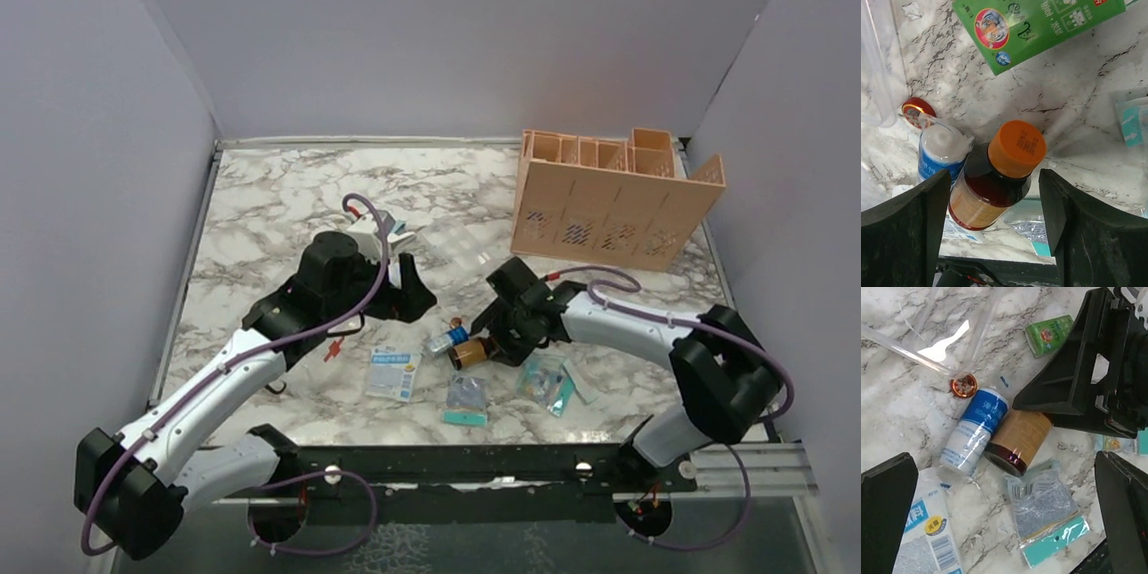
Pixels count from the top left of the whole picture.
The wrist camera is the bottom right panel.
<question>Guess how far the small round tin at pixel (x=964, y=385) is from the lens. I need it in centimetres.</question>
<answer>33.7</answer>
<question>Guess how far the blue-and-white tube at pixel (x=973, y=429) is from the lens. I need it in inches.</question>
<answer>12.3</answer>
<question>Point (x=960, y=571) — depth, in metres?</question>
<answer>0.315</answer>
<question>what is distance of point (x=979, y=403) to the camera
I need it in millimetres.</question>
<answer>320</answer>
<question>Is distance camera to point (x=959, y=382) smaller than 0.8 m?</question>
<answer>yes</answer>
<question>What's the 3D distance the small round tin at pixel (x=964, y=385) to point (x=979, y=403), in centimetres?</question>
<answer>3.0</answer>
